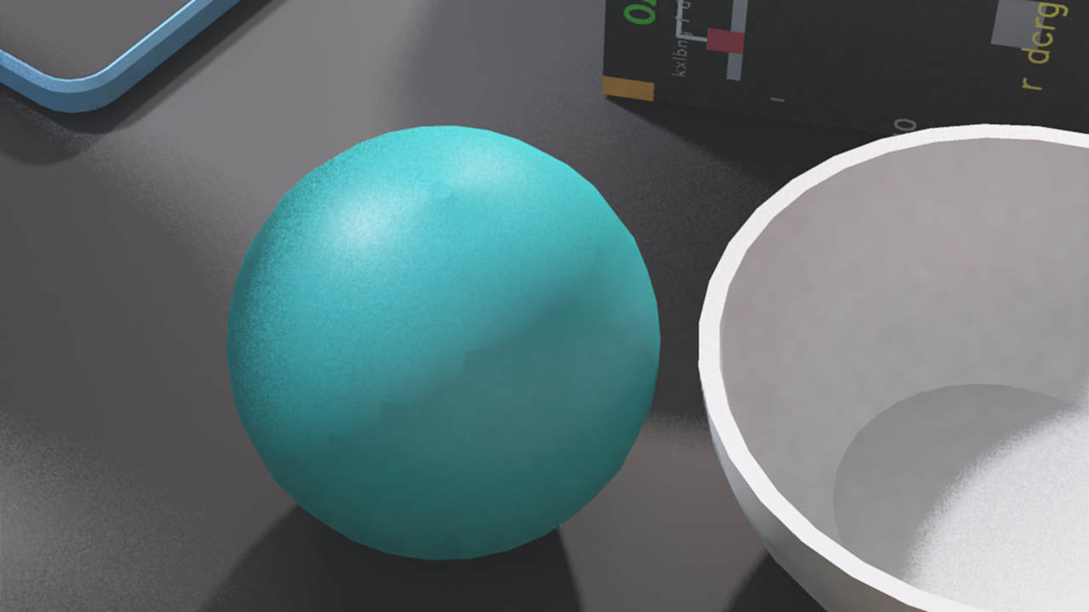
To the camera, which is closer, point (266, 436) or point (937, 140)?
point (266, 436)

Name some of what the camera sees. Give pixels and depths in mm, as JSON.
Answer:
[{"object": "ball", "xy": [442, 342], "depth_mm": 355}]

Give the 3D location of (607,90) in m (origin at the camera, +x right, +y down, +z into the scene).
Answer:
(0.012, -0.041, 0.473)

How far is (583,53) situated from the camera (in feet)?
1.582

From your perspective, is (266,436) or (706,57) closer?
(266,436)

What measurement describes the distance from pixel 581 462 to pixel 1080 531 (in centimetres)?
8.8

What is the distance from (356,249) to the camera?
0.360m

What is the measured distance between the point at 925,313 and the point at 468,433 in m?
0.099

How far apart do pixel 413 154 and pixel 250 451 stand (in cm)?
7.2

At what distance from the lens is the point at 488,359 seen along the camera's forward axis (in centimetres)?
35.6

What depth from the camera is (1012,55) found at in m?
0.447

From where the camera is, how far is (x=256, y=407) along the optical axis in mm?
371

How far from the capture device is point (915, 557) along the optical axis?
1.306 feet

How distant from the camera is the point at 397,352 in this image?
355 millimetres

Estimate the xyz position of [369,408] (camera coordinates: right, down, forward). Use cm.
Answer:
(-2.5, 1.5, 35.7)

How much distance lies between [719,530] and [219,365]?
91 millimetres

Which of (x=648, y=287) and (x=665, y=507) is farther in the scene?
(x=665, y=507)

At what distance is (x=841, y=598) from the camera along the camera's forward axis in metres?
0.356
